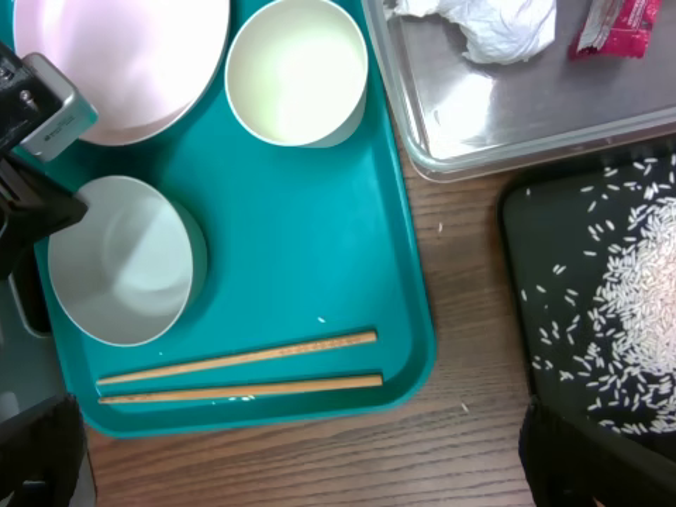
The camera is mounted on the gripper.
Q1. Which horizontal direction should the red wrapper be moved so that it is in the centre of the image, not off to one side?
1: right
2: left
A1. 2: left

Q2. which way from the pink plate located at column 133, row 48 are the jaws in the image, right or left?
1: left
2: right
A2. 2: right

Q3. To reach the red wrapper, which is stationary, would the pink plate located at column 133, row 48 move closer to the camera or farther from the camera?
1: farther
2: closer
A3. 2: closer

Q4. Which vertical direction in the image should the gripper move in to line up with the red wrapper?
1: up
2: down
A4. 1: up

